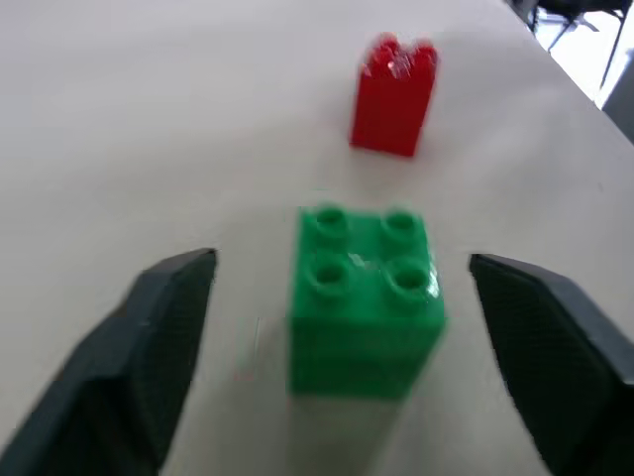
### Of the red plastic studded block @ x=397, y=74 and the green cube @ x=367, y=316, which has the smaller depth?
The green cube is closest.

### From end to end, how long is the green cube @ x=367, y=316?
around 4.9 cm

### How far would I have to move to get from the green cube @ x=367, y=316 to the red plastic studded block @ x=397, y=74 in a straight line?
Close to 11.6 cm.

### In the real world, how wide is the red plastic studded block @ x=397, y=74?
3.1 cm

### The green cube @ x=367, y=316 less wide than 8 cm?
Yes.

